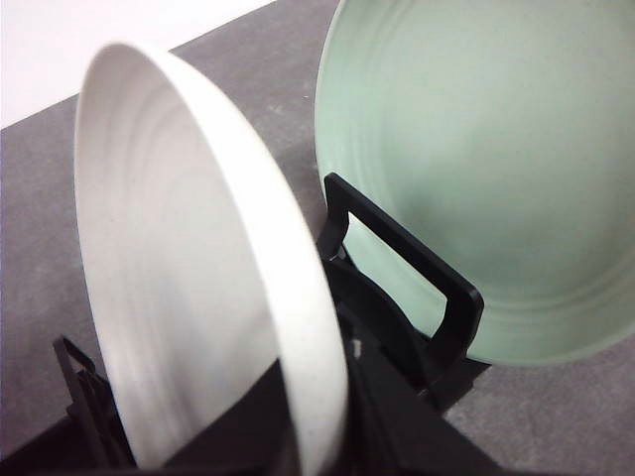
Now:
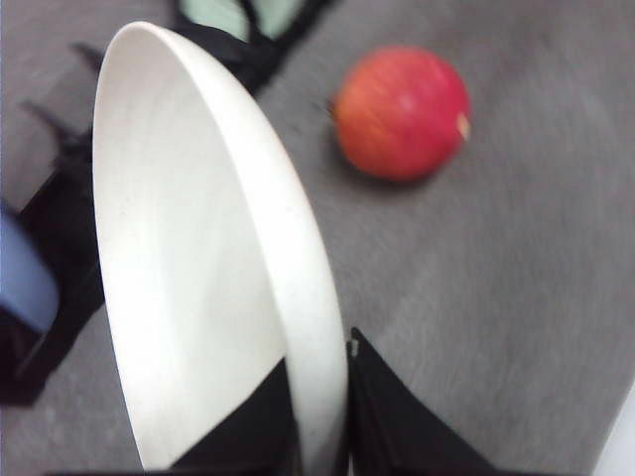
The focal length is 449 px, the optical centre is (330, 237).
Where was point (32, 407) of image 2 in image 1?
out of view
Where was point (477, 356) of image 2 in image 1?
out of view
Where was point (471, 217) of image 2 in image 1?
out of view
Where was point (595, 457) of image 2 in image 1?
out of view
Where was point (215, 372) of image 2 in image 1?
out of view
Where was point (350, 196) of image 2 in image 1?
out of view
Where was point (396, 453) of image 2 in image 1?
on the gripper
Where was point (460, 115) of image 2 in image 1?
out of view
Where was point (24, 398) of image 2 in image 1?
out of view
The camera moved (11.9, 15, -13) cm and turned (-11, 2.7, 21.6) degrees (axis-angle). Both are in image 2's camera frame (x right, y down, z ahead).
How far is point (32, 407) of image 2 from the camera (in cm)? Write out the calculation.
Match in image 1: out of view, so can't triangulate
Depth ≈ 32.5 cm
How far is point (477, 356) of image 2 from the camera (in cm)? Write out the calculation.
Match in image 1: out of view, so can't triangulate
Depth ≈ 24.8 cm
